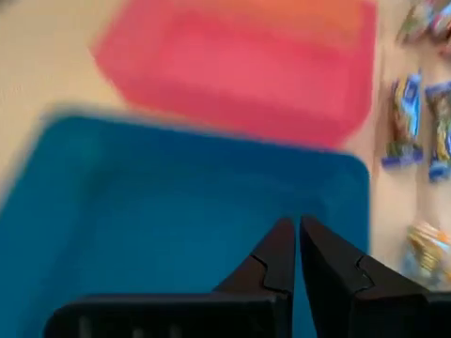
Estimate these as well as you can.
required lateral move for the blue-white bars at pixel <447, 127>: Right
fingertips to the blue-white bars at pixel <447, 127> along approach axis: 0.233 m
